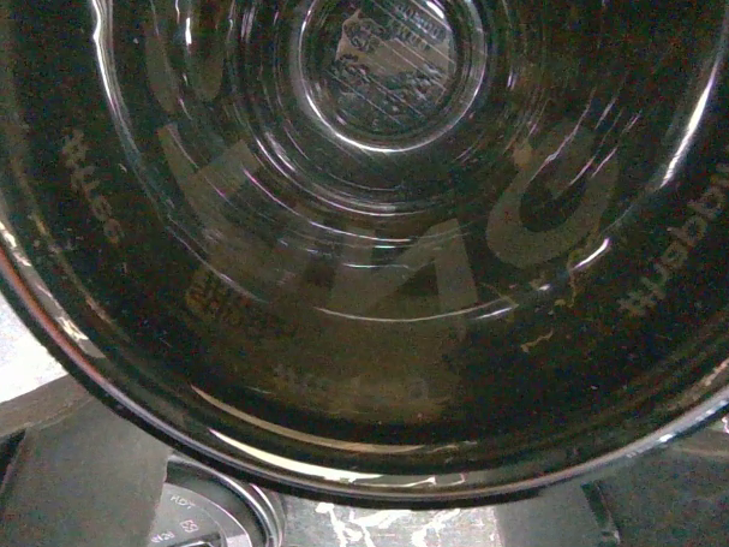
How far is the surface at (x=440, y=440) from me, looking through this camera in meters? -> 0.069 meters.
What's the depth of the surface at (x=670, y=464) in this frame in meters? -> 0.063 meters.
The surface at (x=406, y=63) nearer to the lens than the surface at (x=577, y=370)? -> No.
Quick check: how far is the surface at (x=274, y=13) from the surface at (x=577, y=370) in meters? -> 0.095 meters.
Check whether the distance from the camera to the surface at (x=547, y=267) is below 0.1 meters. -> Yes.
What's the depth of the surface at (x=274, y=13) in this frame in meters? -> 0.113 meters.
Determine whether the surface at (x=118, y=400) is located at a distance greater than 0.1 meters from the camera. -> No.
